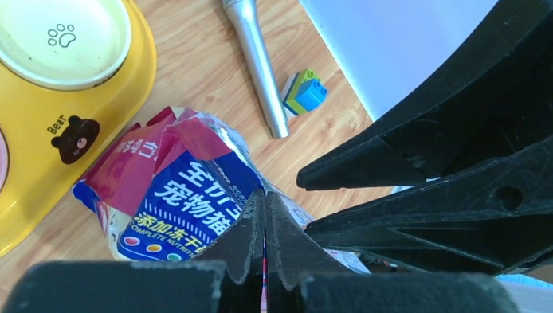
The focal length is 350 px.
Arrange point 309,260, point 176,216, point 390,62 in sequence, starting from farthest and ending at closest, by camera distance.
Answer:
point 390,62
point 176,216
point 309,260

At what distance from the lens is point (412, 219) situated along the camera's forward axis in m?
0.13

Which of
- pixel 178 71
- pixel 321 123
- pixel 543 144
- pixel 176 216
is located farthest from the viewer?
pixel 321 123

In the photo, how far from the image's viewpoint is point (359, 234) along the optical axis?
14.3 centimetres

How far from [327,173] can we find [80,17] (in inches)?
13.34

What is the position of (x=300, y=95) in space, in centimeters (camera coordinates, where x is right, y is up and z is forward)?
(3.4, 8.8, 49.6)

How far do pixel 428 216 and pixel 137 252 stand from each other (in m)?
0.22

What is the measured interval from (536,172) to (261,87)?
1.397 feet

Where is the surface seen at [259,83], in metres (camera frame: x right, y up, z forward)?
(-0.025, 0.107, 0.503)

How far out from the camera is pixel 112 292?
0.104 feet

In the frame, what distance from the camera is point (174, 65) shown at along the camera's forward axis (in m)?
0.45

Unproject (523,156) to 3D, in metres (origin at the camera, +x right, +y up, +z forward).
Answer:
(0.076, 0.000, 0.107)

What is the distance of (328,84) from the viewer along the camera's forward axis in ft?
2.04

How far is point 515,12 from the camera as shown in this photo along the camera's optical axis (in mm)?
119

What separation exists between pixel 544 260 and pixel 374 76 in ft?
2.00

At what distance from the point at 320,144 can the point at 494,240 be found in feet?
1.50

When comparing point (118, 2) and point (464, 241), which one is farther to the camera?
point (118, 2)

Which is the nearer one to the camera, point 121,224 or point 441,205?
point 441,205

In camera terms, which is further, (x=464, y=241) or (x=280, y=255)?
(x=464, y=241)

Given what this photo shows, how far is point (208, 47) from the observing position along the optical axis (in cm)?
48.2

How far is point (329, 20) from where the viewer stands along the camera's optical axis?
2.193 feet

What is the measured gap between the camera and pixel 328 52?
2.059 feet

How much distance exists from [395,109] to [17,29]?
36.4 cm
